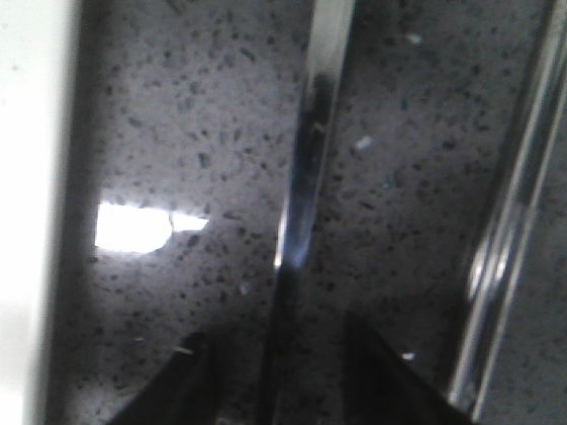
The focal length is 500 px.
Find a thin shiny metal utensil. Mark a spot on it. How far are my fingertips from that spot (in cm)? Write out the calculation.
Where the fingertips would meet: at (285, 367), depth ~ 11.7 cm
Thin shiny metal utensil: at (499, 257), depth ~ 12.1 cm
Ahead = object depth - fingertip depth = 12.1 - 11.7 = 0.4 cm
Right of the fingertips ~ 5.2 cm
Down from the fingertips ~ -2.6 cm
Distance = sqrt(ahead**2 + right**2 + down**2) = sqrt(0.4**2 + 5.2**2 + (-2.6)**2) = 5.8 cm
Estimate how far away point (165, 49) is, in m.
0.109
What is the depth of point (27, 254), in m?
0.116
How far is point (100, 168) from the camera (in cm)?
11.4
